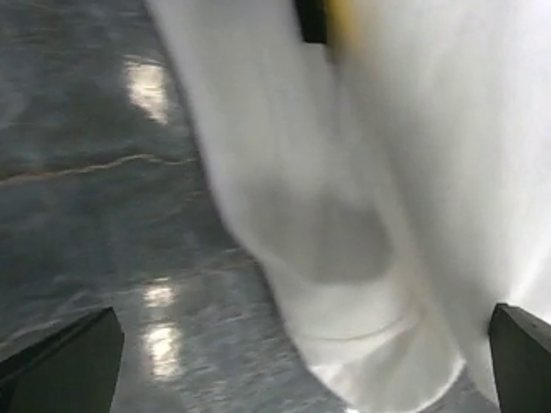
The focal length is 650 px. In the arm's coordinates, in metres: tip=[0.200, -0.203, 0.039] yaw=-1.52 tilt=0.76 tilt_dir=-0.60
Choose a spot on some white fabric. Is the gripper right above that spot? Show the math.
White fabric: pixel (432, 93)
Going straight down, the gripper lands at: (243, 283)
Error right in the image ~ 0.025 m
Error up in the image ~ 0.052 m
Image right, in the arm's axes = (cos(yaw), sin(yaw)) = (cos(-1.52), sin(-1.52)) = (0.051, -0.999)
Image up, in the arm's axes = (-sin(yaw), cos(yaw)) = (0.999, 0.051)
Move = error right * image right + error up * image up = 0.025 * (0.051, -0.999) + 0.052 * (0.999, 0.051) = (0.053, -0.022) m
New position = tip + move = (0.200, -0.203) + (0.053, -0.022) = (0.253, -0.225) m
Length of the move = sqrt(0.053**2 + (-0.022)**2) = 0.057 m
Lined up (within 0.02 m)? 0.057 >= 0.02, so no
